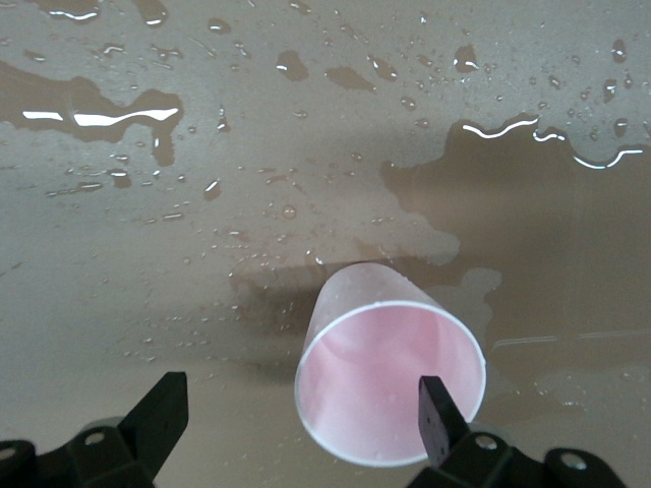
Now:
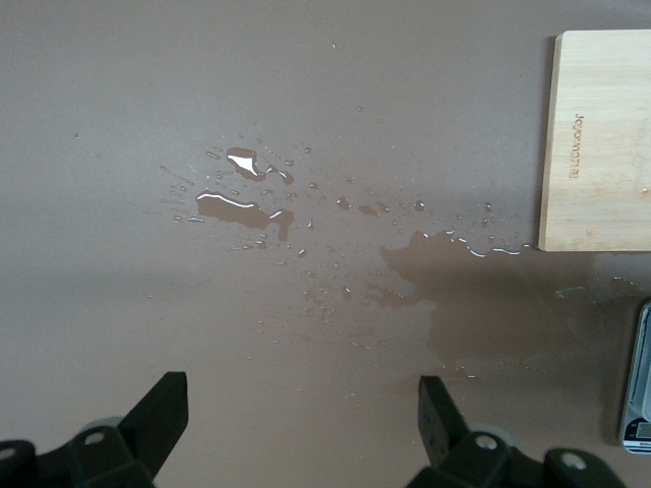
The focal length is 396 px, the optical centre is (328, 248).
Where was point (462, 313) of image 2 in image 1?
[553, 289]
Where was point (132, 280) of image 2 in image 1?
out of view
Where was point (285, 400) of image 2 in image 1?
[219, 475]
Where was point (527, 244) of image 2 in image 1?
out of view
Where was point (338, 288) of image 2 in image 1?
[298, 259]
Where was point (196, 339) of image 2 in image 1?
[22, 384]
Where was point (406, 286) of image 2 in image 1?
[440, 243]
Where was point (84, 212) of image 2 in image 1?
out of view
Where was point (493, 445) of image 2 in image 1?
on the gripper
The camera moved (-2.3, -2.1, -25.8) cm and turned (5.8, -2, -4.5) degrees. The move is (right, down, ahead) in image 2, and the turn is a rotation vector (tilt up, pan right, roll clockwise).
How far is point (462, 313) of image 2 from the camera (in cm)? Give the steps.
In image 1: (553, 289)
Lens distortion: small
Without the rotation = (553, 289) rotated by (-5.8, 2, 4.5) degrees = (570, 350)
Disparity in x = 570 − 462 = 108 px
Pixels from centre = 570 − 328 = 242 px
Depth = (focal length × move right − pixels from centre × move ahead) ÷ disparity = (396 × (-2.3) − 242 × (-25.8)) ÷ 108 = (-910.8 − (-6243.6)) ÷ 108 = 5332.8 ÷ 108 = 49.4 cm
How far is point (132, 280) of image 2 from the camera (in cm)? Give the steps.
In image 1: out of view, so can't triangulate
Depth ≈ 48.7 cm
